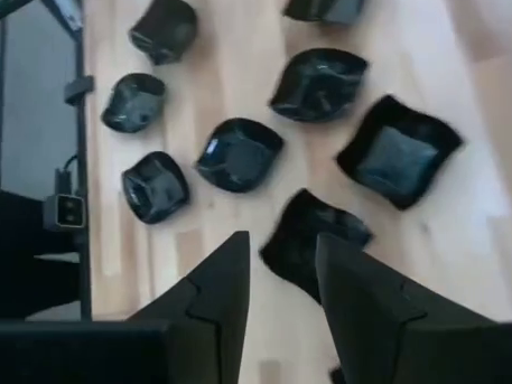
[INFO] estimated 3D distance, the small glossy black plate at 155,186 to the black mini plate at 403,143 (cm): 28.5
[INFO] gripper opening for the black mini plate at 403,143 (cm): 8.3
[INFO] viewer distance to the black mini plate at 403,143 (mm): 342
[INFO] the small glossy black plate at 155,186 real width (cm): 7.7
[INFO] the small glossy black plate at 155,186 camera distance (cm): 44.7
